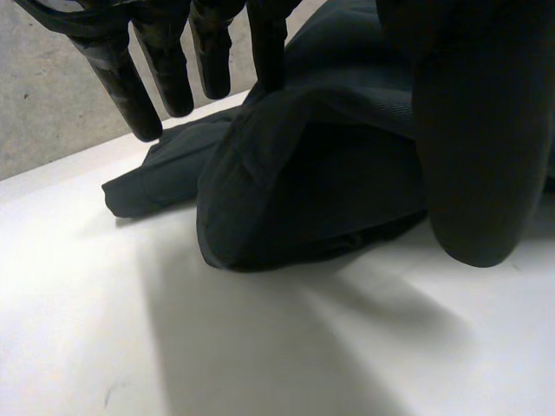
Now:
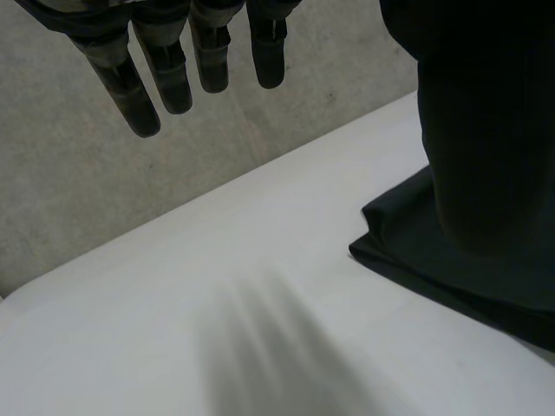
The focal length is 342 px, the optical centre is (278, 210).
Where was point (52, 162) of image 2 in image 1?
out of view
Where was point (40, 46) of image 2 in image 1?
out of view
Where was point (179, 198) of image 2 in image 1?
[71, 144]
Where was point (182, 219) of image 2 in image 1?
[65, 170]
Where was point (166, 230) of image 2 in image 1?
[40, 182]
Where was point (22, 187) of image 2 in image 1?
out of view
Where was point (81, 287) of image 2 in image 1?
out of view
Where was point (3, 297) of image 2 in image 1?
out of view
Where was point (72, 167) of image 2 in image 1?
out of view
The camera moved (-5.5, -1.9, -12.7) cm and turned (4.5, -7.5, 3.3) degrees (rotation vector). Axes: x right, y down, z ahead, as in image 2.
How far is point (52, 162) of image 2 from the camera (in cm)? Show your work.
In image 1: out of view, so can't triangulate
Depth by eye ≈ 61.2 cm
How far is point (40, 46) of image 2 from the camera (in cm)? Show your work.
In image 1: out of view, so can't triangulate
Depth by eye ≈ 56.0 cm
